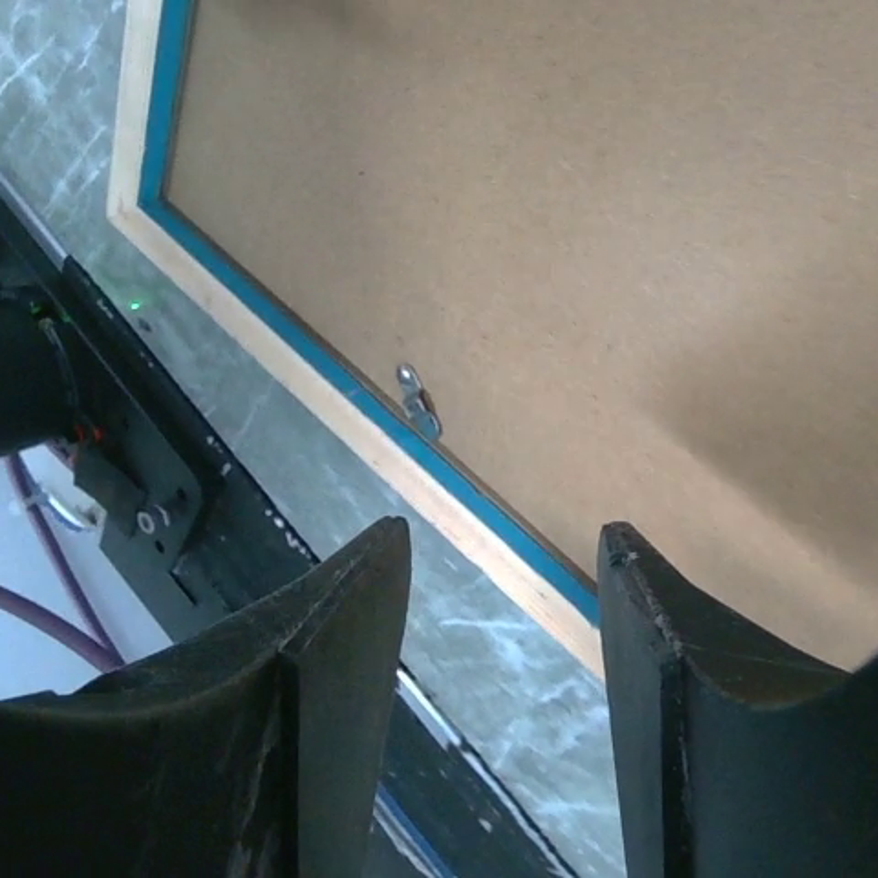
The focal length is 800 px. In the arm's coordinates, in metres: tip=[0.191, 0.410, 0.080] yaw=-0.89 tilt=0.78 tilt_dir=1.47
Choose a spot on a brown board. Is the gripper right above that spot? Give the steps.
Brown board: at (818, 273)
Going straight down, the gripper lands at: (642, 449)
Gap right in the image ≈ 0.037 m
Gap up in the image ≈ 0.046 m
Image right, in the arm's axes = (cos(yaw), sin(yaw)) = (cos(-0.89), sin(-0.89)) = (0.629, -0.777)
Image up, in the arm's axes = (-sin(yaw), cos(yaw)) = (0.777, 0.629)
Move = gap right × image right + gap up × image up = 0.037 × (0.629, -0.777) + 0.046 × (0.777, 0.629) = (0.059, 0.000) m
New position = tip + move = (0.191, 0.410) + (0.059, 0.000) = (0.250, 0.410) m
Length of the move = √(0.059² + 0.000²) = 0.059 m
Lined up (within 0.02 m)? 0.059 ≥ 0.02, so no
